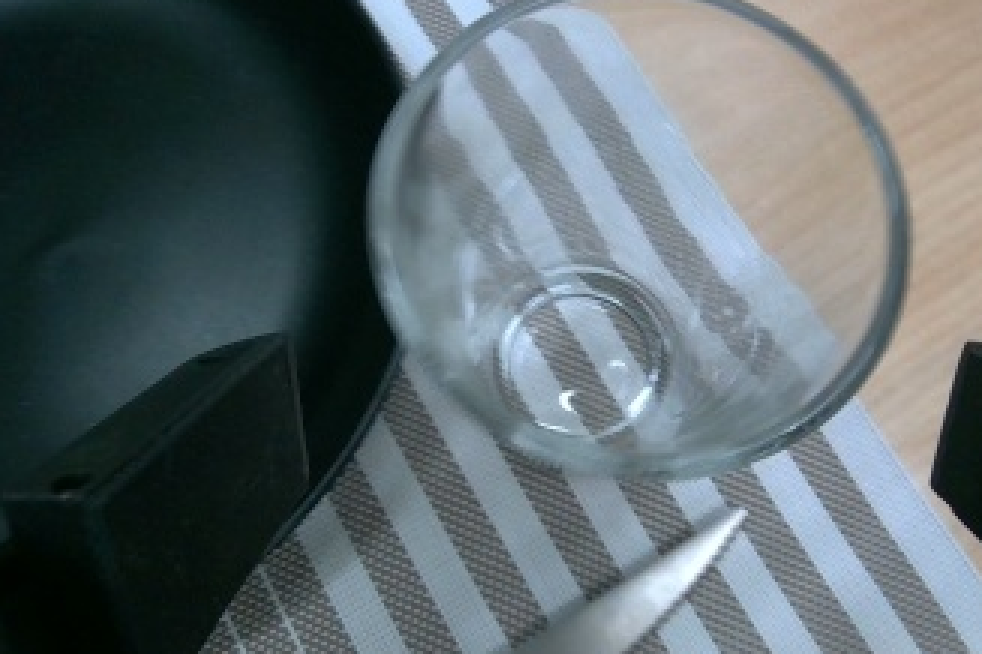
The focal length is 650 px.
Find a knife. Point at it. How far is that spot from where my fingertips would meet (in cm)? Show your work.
Where the fingertips would meet: pixel (614, 382), depth ≈ 11.4 cm
Knife: pixel (575, 652), depth ≈ 16.3 cm
Ahead = object depth - fingertip depth = 16.3 - 11.4 = 4.9 cm
Right of the fingertips ≈ -0.6 cm
Down from the fingertips ≈ 7.1 cm
Straight-line distance = √(ahead² + right² + down²) = √(4.9² + (-0.6)² + 7.1²) = 8.6 cm
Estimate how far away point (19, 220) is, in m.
0.178
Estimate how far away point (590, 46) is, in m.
0.088
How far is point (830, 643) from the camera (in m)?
0.171
